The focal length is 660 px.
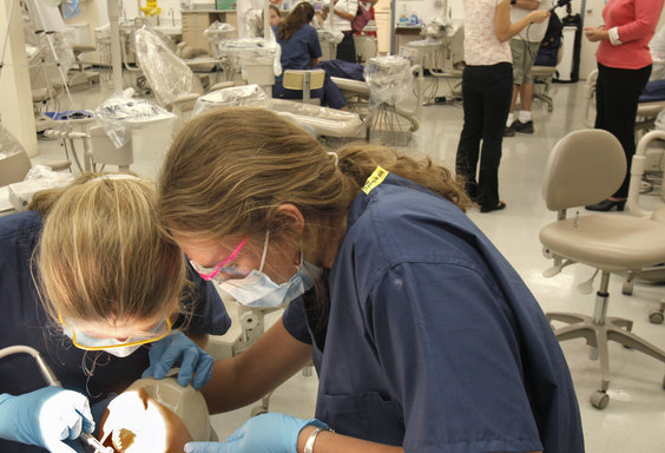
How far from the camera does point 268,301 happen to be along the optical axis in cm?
106

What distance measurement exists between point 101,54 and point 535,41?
5786 mm

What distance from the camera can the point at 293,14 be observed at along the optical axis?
203 inches

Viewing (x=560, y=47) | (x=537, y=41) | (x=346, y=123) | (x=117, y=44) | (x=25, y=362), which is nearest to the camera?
(x=25, y=362)

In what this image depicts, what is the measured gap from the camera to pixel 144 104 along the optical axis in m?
2.55

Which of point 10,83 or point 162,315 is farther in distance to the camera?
point 10,83

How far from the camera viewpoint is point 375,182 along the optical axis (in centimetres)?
94

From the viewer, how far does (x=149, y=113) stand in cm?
250

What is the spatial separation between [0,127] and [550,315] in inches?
89.6

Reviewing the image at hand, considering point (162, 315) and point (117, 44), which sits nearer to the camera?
point (162, 315)

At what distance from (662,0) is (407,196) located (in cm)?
333

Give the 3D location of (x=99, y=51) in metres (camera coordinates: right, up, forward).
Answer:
(-3.41, 2.56, 9.70)

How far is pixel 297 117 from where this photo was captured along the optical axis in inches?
169

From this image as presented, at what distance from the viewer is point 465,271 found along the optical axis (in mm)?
754

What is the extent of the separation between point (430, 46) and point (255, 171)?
5805 mm

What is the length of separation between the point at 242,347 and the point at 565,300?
1.51m

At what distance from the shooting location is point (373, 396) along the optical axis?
2.94 ft

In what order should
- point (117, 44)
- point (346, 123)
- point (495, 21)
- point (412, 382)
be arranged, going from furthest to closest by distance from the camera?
point (346, 123)
point (495, 21)
point (117, 44)
point (412, 382)

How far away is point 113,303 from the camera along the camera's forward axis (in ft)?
3.10

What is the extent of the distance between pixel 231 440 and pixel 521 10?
4.57 metres

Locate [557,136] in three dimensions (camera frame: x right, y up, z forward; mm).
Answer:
(1997, 799, 5999)

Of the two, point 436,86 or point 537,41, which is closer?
point 537,41

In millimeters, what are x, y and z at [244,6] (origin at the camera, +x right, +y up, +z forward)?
(-769, 1918, 5843)
